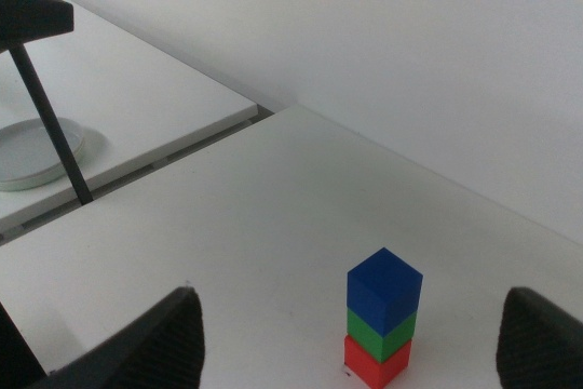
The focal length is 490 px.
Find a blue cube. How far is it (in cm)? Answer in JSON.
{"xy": [384, 289], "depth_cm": 43.3}
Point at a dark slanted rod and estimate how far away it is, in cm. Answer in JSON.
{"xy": [50, 120], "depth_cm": 67.0}
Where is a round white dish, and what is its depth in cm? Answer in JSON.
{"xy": [28, 152], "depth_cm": 83.9}
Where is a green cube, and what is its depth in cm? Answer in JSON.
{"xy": [382, 347], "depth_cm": 46.8}
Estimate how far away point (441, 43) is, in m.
0.70
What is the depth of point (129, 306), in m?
0.62
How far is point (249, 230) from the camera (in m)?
0.72
